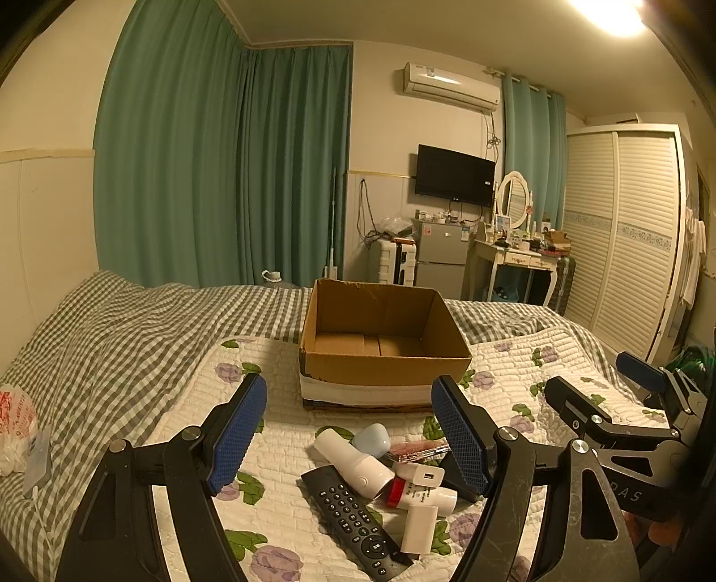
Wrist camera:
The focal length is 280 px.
(1) Tell me how far into the scene the point at (139, 421) sits, measured from the camera. Use metres.
Solution: 0.22 m
(2) how far away is the point at (442, 219) from the camera in this shot
Use metres.
Solution: 1.95 m
(3) Who's farther from the camera here, the point at (187, 241) or the point at (446, 245)?
Solution: the point at (446, 245)
(4) For this image, is the point at (407, 186) less than 0.91 m away from the camera? (yes/no)
Solution: no
(5) Depth of the point at (458, 345) from the viewer? Use metres.
Solution: 0.37 m
(6) Determine whether the point at (303, 100) is located at a distance greater than 4 m from the camera. (yes/no)
Solution: no
